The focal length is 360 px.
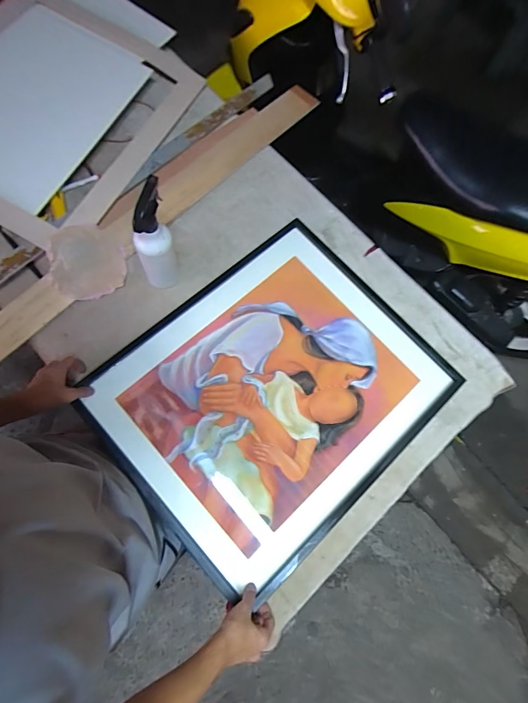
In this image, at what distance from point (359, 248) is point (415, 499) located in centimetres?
110.3

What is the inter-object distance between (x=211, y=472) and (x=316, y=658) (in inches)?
41.54

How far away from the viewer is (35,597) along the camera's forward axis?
24.1 centimetres

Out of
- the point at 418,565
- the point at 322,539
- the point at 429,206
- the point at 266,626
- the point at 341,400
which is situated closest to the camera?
the point at 266,626

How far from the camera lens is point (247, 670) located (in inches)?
48.81

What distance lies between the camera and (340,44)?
2.729 ft

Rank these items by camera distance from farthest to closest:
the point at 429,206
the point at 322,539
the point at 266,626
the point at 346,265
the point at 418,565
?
the point at 418,565
the point at 429,206
the point at 346,265
the point at 322,539
the point at 266,626

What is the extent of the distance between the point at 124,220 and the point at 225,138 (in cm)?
33.1

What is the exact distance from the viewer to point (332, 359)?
0.773 metres

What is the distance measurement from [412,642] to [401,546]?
0.305m

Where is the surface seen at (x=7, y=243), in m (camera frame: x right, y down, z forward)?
(-0.527, -0.222, 0.749)

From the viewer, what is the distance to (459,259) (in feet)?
3.576

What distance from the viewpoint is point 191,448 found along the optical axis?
0.686 m

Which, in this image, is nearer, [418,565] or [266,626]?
[266,626]

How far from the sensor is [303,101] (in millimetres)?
941

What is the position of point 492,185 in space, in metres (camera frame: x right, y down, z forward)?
(0.725, -0.527, 1.158)

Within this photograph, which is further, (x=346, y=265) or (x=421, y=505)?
(x=421, y=505)

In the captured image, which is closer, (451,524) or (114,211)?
(114,211)

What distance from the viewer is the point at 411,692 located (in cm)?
125.5

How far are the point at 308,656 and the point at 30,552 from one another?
1.392m

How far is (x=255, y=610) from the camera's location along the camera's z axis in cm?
60.2

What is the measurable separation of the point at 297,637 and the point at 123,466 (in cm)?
109.5

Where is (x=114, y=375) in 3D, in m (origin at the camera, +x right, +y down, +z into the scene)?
(-0.290, 0.046, 0.708)
